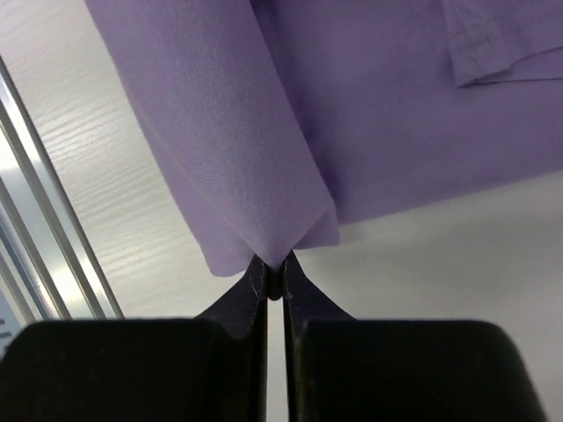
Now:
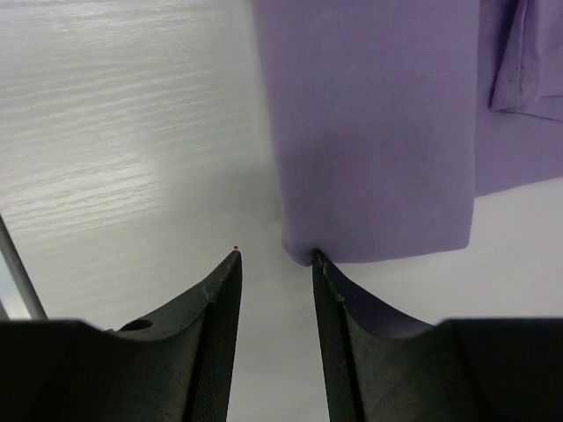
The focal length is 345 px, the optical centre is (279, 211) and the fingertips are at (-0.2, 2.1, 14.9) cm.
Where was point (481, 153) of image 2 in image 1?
[462, 140]
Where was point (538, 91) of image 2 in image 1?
[500, 52]
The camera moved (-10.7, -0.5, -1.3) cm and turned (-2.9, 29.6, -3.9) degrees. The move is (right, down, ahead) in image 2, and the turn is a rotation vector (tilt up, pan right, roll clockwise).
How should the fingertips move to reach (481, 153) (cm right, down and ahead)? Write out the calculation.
Same point in image 1: (462, 140)
Lens distortion: small
Corrected for the turn = (462, 140) rotated by (2.9, -29.6, 3.9) degrees = (274, 136)
Disparity in x = 274 - 481 = -207 px
Pixels from centre = 274 - 279 = -5 px
Depth = (focal length * move right - pixels from centre * move ahead) / disparity = (345 * (-10.7) - (-5) * (-1.3)) / (-207) = (-3691.5 - 6.5) / (-207) = -3698 / (-207) = 17.9 cm
Right of the camera = (x - centre x) * depth / focal length = (481 - 279) * 17.9 / 345 = 10.5 cm
Down from the camera = (y - centre y) * depth / focal length = (153 - 211) * 17.9 / 345 = -3.0 cm
Offset = (right, down, depth) - fingertips = (10.5, -3.0, 17.9) - (-0.2, 2.1, 14.9) = (10.7, -5.1, 3.0) cm
Between the fingers? no
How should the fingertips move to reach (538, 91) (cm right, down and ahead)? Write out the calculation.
Same point in image 1: (500, 52)
Lens distortion: small
Corrected for the turn = (500, 52) rotated by (2.9, -29.6, 3.9) degrees = (308, 66)
Disparity in x = 308 - 538 = -230 px
Pixels from centre = 308 - 279 = 29 px
Depth = (focal length * move right - pixels from centre * move ahead) / disparity = (345 * (-10.7) - 29 * (-1.3)) / (-230) = (-3691.5 - (-37.7)) / (-230) = -3653.8 / (-230) = 15.9 cm
Right of the camera ~ 12.1 cm
Down from the camera ~ -5.6 cm
Offset = (right, down, depth) - fingertips = (12.1, -5.6, 15.9) - (-0.2, 2.1, 14.9) = (12.3, -7.7, 1.0) cm
Between the fingers? no
